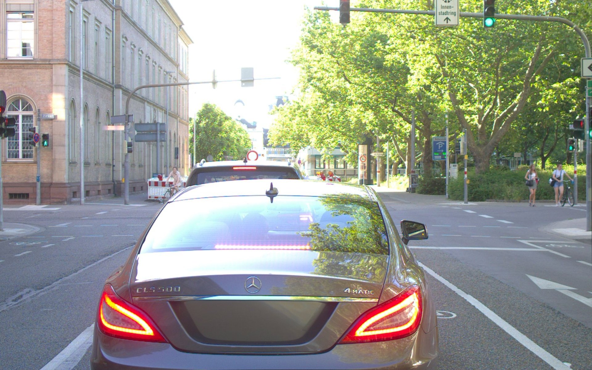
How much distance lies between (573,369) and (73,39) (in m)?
38.6

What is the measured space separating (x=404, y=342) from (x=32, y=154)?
41.3 metres

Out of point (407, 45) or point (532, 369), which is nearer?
point (532, 369)

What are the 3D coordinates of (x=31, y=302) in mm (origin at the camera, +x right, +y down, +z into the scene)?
(-3053, 1405, 12297)

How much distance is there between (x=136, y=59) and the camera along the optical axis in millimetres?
59490

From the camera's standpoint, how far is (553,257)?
19257 mm

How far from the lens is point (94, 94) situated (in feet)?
160

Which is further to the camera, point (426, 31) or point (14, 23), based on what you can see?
point (426, 31)

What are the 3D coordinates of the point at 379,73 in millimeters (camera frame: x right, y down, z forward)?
(5378, -6738, 66264)

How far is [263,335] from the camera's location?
4958mm

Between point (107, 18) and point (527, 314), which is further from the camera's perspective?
point (107, 18)

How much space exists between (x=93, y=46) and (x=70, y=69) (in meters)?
5.21

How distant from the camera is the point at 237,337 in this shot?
503 cm

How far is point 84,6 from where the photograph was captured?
46.7 meters

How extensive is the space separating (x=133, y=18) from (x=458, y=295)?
157ft

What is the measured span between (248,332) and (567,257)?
601 inches

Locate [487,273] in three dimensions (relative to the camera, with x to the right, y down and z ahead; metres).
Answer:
(2.93, 1.38, 15.98)

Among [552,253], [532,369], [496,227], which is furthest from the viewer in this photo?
[496,227]

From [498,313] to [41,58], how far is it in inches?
1421

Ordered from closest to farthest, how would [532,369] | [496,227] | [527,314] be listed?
[532,369]
[527,314]
[496,227]

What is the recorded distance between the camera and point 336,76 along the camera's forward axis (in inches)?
2823

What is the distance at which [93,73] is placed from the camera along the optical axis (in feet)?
159

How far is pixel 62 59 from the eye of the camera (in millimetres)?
44168
